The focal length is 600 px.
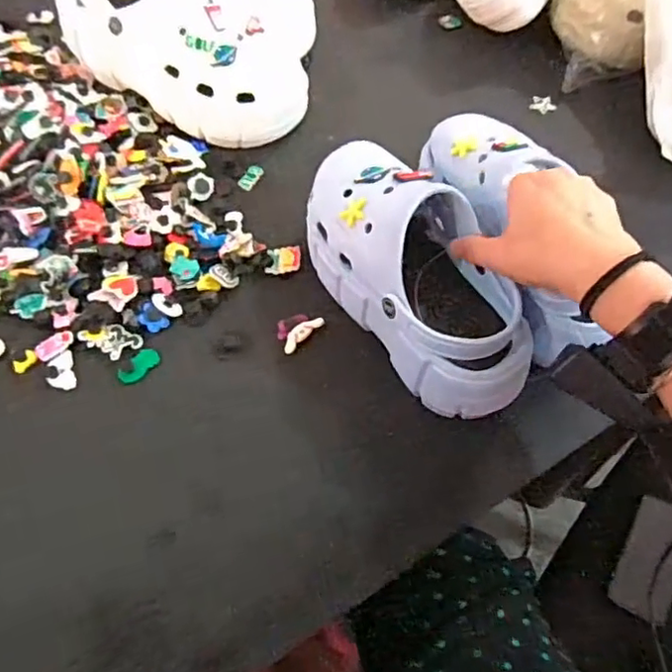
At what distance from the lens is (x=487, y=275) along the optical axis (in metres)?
0.482

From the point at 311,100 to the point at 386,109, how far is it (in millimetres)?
82

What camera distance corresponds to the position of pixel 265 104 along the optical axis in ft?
2.101

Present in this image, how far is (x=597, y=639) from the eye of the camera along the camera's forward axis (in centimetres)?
65.5

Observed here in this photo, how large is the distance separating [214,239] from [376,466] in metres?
0.260

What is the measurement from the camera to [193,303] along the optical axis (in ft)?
1.803

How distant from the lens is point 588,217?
1.294ft

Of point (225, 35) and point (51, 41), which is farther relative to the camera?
point (51, 41)

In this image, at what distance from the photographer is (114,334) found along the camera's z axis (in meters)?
0.533

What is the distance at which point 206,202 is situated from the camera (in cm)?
62.1

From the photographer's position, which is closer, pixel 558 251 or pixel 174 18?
pixel 558 251

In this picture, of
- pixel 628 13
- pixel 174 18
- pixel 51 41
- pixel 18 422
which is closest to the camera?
pixel 18 422

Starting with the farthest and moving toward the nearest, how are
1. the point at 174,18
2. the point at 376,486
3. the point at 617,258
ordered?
the point at 174,18 > the point at 376,486 > the point at 617,258

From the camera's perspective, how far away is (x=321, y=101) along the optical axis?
691 millimetres

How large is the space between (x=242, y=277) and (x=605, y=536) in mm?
569

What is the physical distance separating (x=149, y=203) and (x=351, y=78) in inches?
10.67

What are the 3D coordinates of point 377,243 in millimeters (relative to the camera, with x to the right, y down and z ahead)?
(34, -68, 477)

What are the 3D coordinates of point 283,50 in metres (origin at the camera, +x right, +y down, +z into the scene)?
(-0.048, -0.273, 0.637)

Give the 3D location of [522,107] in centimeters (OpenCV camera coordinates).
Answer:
(21.0, -25.1, 69.9)

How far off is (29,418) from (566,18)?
0.678 m

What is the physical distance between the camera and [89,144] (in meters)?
0.639

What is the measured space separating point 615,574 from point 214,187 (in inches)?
25.82

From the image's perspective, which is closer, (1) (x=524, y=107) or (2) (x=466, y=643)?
(2) (x=466, y=643)
